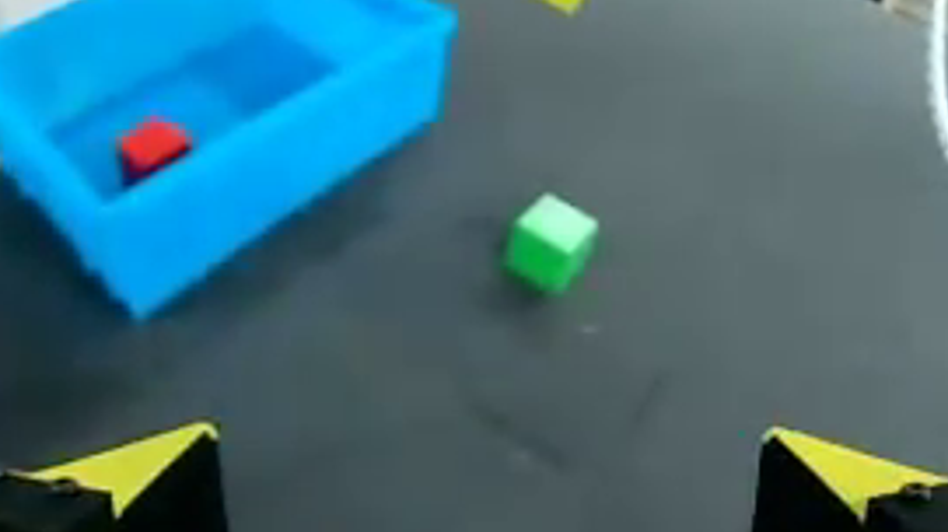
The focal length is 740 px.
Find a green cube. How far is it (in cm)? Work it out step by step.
Position in the image: (547, 253)
Endpoints: (529, 280), (571, 207)
Apparent size = sqrt((571 - 529)^2 + (280 - 207)^2) = 84 px
True size ≈ 4.0 cm
Depth = focal length * true size / apparent size = 740 * 4.0 / 84 = 35.2 cm
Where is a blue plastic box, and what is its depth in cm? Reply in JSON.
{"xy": [299, 64], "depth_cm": 46.5}
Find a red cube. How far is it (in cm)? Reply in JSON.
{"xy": [159, 141], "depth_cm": 34.5}
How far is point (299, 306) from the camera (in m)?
0.32
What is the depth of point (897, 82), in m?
0.60
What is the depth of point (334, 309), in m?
0.33
